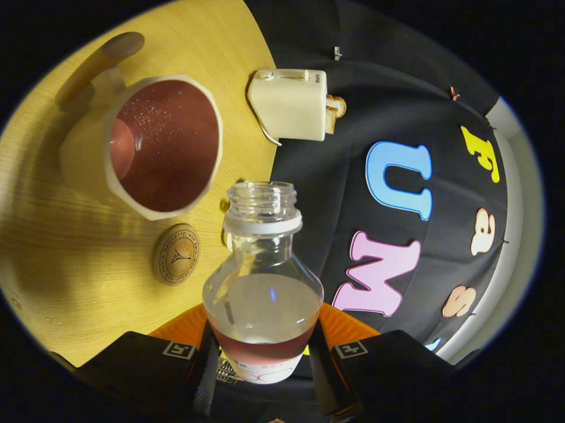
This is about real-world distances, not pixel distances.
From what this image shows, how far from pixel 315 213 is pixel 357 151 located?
302mm

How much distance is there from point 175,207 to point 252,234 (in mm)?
46

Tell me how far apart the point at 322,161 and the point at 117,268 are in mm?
651

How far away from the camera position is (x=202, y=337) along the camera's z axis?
7.5 centimetres

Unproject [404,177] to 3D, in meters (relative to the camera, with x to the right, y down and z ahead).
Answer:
(0.449, -0.145, 0.595)

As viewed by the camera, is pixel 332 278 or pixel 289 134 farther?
pixel 332 278

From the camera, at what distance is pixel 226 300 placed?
77 millimetres

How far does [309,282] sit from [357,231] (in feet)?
1.873

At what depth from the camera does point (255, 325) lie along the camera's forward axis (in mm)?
72

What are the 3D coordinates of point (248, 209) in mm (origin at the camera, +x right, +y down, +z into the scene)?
(-14, -1, 78)

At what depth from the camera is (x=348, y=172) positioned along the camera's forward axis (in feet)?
2.059

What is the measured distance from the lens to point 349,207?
2.033ft

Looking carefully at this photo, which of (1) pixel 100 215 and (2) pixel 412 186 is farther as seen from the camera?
(2) pixel 412 186

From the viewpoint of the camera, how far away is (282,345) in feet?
0.246

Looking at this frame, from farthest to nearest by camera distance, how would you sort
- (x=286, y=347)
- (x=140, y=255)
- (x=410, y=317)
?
(x=410, y=317) > (x=140, y=255) > (x=286, y=347)

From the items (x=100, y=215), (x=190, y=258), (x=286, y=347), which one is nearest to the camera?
(x=286, y=347)

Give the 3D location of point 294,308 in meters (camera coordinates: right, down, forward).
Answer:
(0.006, 0.051, 0.078)

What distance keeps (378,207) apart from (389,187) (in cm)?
9.7

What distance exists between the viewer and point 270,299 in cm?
7.7

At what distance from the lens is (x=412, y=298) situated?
553 mm

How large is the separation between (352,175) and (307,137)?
26.4cm

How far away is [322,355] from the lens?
0.068m

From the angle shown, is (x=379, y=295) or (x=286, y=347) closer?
(x=286, y=347)
